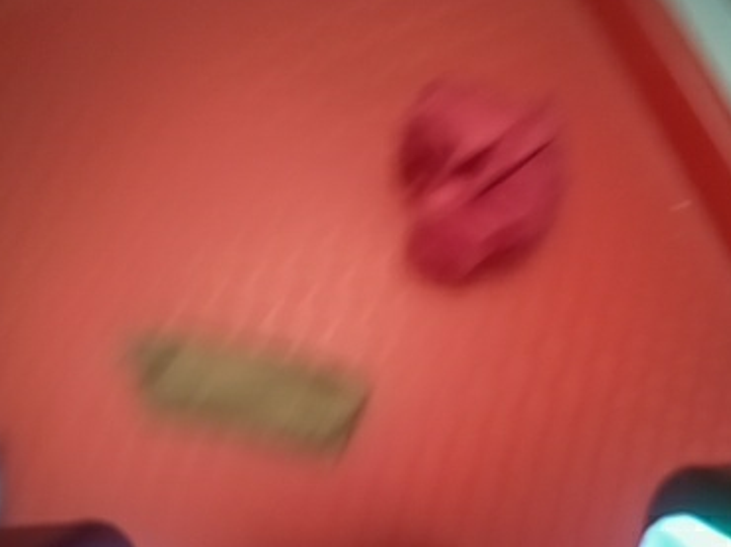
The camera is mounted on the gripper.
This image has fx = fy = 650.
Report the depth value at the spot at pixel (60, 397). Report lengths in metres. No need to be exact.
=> about 0.19 metres
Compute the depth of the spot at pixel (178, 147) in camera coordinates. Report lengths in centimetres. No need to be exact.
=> about 21 centimetres
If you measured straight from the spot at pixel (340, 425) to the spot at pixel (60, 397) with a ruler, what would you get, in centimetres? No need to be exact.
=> about 8 centimetres
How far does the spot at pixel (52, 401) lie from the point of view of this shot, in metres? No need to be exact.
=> about 0.19 metres
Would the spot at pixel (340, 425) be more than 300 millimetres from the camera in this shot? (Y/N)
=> N
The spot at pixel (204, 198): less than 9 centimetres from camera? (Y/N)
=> N
